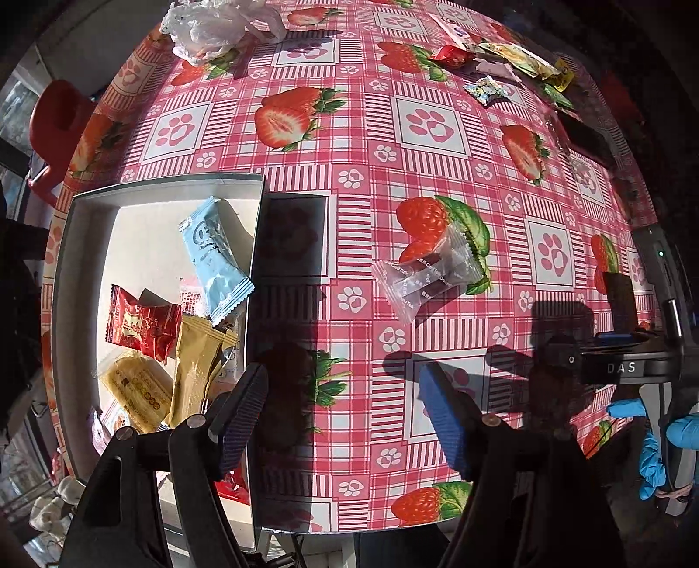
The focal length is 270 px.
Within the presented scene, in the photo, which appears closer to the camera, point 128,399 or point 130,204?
point 128,399

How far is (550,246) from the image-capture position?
0.202 metres

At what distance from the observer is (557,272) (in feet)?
0.660

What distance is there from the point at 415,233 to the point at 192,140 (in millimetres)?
217

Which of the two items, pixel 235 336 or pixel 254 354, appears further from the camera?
pixel 254 354

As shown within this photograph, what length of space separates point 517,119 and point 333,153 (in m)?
0.234

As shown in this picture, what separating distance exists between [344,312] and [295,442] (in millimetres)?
101

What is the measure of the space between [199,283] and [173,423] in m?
0.097

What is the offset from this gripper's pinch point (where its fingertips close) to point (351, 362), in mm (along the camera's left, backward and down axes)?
(-5, -50, 10)

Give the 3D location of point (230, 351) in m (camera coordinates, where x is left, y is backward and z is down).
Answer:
(0.069, -0.153, 0.033)

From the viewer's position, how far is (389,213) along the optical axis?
0.193 metres

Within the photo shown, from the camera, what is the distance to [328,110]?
199mm

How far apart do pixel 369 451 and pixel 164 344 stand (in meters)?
0.164

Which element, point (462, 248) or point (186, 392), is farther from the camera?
point (462, 248)

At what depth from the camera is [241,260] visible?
0.594 feet

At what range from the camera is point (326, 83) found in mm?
203

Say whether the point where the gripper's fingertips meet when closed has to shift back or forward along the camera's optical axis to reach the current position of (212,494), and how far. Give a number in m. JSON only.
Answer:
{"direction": "back", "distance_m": 0.084}

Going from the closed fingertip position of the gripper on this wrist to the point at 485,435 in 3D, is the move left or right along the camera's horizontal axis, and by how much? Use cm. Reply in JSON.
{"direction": "right", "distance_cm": 4.3}

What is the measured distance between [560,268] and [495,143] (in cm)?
14.1

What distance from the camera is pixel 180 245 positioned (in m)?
0.177

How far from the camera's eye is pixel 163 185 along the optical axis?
0.512 feet

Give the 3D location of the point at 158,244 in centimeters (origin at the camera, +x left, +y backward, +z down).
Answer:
(14.8, -17.5, -4.2)

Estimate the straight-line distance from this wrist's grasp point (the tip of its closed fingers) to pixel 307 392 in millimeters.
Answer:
61

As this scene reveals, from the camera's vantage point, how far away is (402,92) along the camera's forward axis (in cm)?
20.6

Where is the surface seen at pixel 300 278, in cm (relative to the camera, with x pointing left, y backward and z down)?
(3.0, -18.4, -1.4)
